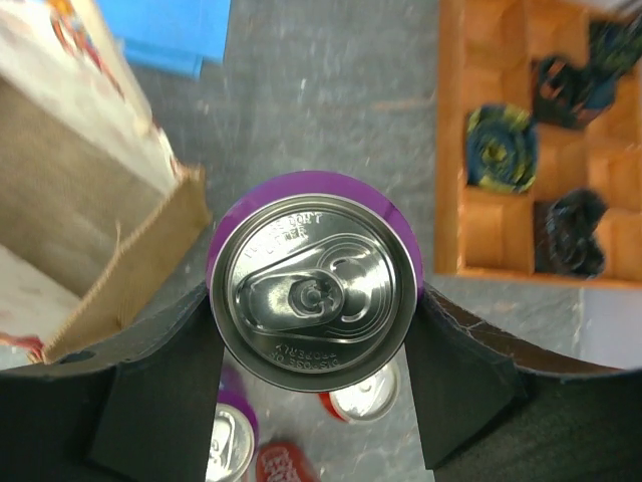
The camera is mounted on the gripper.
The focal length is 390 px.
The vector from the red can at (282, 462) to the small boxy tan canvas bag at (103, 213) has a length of 26.9 cm.
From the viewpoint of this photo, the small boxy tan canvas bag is 34.9 cm away.
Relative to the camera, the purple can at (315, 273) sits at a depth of 11.6 cm.
